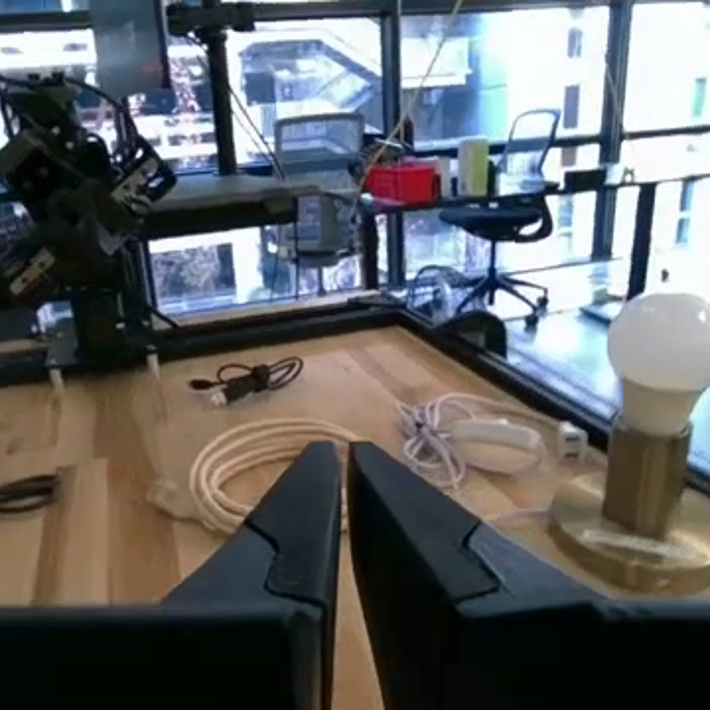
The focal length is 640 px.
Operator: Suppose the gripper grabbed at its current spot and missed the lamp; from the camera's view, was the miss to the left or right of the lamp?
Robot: left
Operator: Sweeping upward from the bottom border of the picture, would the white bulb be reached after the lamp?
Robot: yes
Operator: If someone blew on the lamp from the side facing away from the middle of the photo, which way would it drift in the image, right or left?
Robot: left
